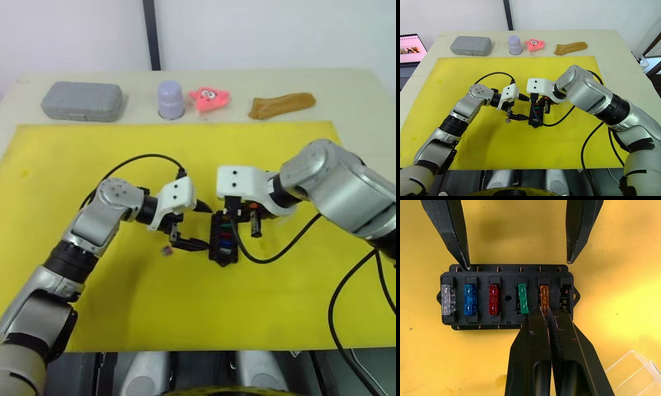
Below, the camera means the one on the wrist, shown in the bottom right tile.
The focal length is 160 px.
As the crow flies, the surface at x=623, y=295 to the surface at x=424, y=315 is 17cm.
In this image, the depth of the fuse box at x=506, y=296 is roughly 12cm.
Relative to the camera, the surface at x=610, y=259 is deeper than the surface at x=461, y=329 by 2cm.
For the surface at x=623, y=295 versus the surface at x=472, y=321, closer to the camera is the surface at x=472, y=321.
Seen from the camera, the surface at x=419, y=314 lies at a depth of 13cm.
The distance between the lens and the surface at x=432, y=371 is 13cm.
